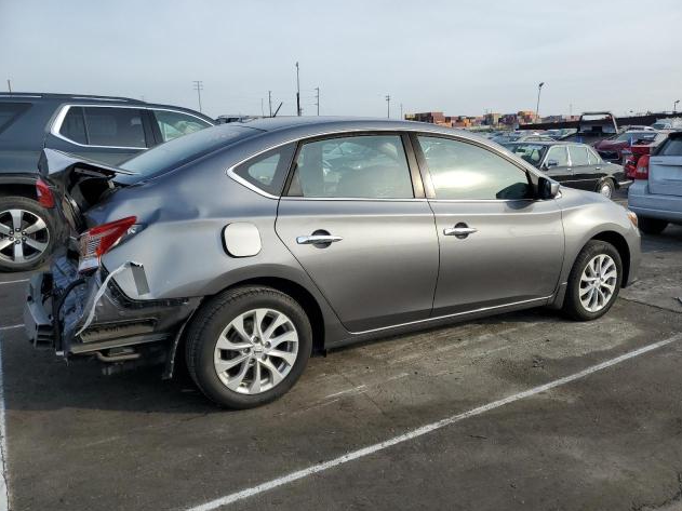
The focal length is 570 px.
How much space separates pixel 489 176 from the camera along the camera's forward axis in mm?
4097

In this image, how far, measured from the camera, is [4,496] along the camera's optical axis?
2.53 m

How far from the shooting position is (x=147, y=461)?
2795 mm

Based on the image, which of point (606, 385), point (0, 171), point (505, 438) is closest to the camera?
point (505, 438)

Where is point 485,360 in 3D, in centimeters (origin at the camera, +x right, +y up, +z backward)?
(103, -75, -402)

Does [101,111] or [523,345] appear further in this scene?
[101,111]

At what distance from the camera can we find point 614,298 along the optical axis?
4877mm

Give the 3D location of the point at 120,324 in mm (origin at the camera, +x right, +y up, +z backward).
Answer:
(-1134, -356, -2913)

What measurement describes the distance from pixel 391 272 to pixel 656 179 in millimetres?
6115

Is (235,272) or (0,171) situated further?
(0,171)

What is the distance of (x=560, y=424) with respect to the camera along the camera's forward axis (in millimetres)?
3169

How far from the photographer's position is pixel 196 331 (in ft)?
9.96

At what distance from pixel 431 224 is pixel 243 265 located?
1315mm

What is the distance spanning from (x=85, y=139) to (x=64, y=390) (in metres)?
3.81

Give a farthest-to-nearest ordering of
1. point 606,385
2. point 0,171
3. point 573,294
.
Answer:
point 0,171 > point 573,294 > point 606,385

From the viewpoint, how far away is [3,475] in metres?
2.68

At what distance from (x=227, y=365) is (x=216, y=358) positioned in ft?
0.28

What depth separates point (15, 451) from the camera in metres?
2.88

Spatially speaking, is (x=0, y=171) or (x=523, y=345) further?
(x=0, y=171)

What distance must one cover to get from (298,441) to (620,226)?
11.0 ft

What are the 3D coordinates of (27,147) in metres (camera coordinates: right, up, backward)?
(-3.35, 1.15, -6.05)

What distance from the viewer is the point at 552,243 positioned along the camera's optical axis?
429cm

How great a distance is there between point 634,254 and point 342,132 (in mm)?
2975
